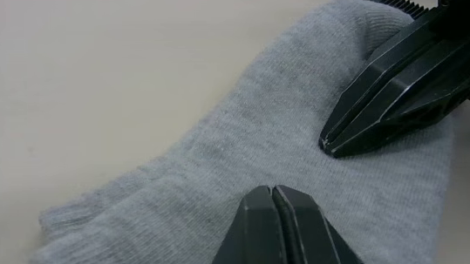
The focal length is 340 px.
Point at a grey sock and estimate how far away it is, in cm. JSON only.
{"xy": [124, 263], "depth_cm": 7.5}
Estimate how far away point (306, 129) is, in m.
0.12
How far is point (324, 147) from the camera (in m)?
0.12
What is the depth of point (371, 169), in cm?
11.3
